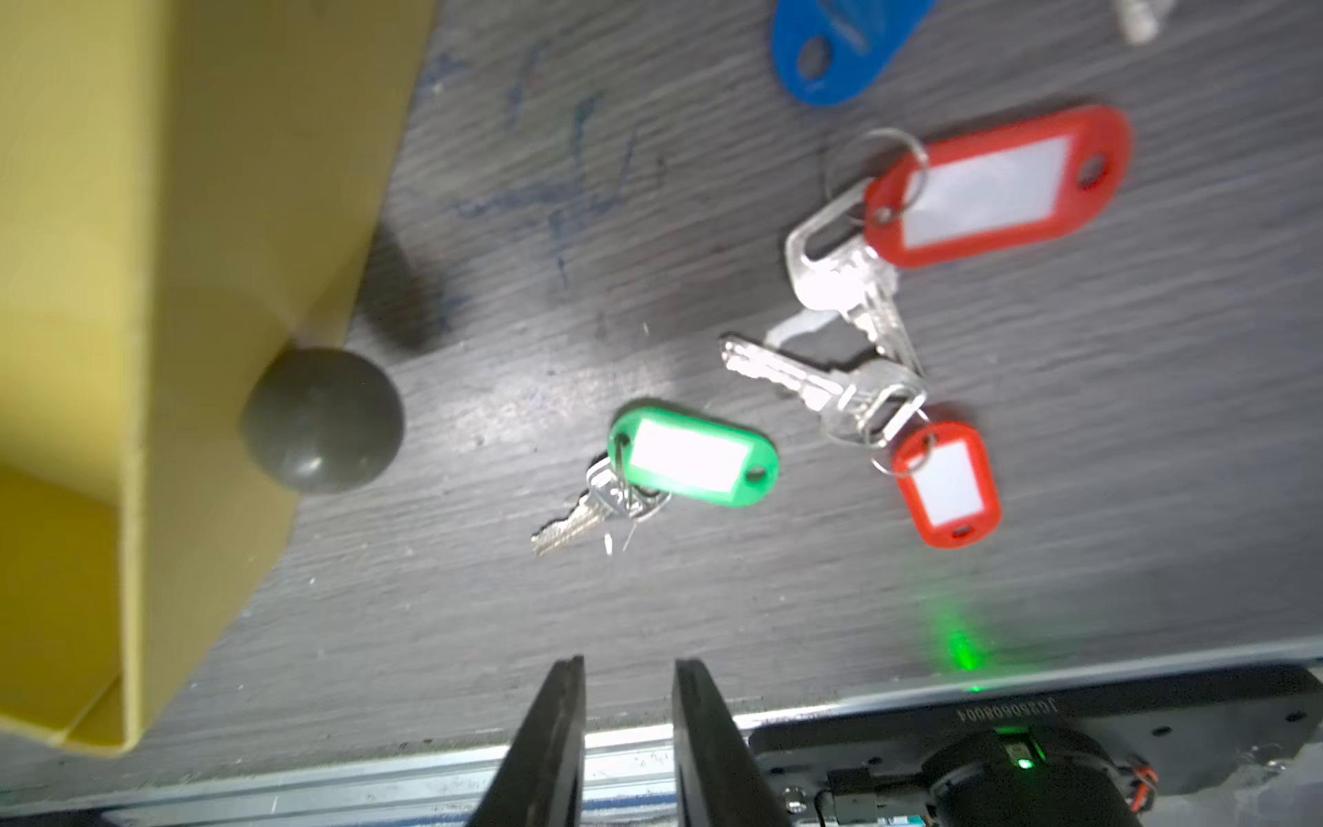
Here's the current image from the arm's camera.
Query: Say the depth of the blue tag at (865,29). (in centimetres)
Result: 8.0 centimetres or so.
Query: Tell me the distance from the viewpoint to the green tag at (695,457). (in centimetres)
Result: It's 12.8 centimetres away.
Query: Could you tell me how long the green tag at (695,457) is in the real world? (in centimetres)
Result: Around 4.8 centimetres long.
